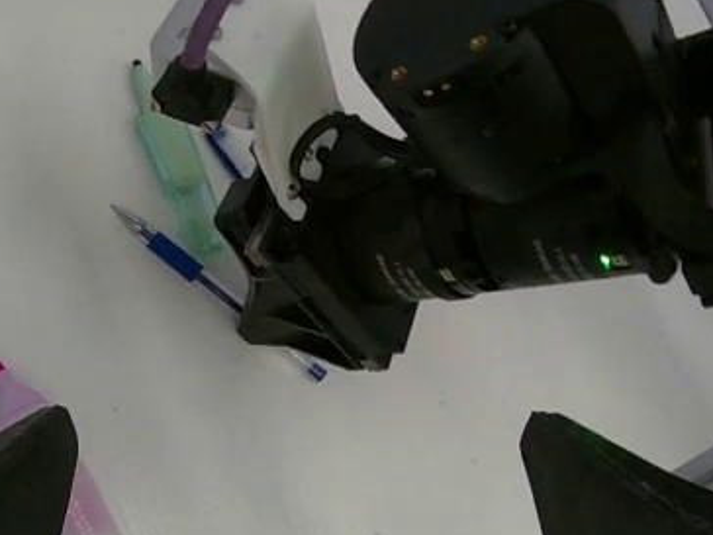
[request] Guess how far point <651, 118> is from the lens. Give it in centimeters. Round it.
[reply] 20 centimeters
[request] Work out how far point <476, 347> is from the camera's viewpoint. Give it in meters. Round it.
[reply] 0.47 meters
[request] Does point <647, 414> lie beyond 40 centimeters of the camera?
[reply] yes
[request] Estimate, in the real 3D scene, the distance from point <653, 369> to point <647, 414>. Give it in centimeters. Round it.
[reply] 4 centimeters
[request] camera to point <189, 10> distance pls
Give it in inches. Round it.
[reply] 10 inches
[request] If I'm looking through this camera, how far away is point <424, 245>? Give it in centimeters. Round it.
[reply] 27 centimeters
